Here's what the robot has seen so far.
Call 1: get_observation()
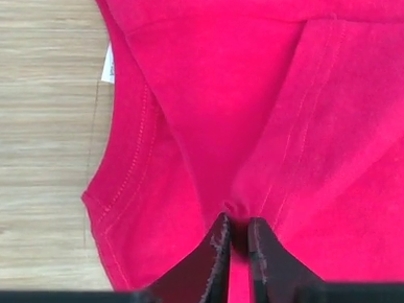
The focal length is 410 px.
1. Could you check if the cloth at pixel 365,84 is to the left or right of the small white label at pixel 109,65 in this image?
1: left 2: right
2
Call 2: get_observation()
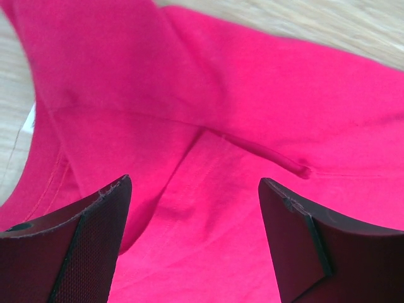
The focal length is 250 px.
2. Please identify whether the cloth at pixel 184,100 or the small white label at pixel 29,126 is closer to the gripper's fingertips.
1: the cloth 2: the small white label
1
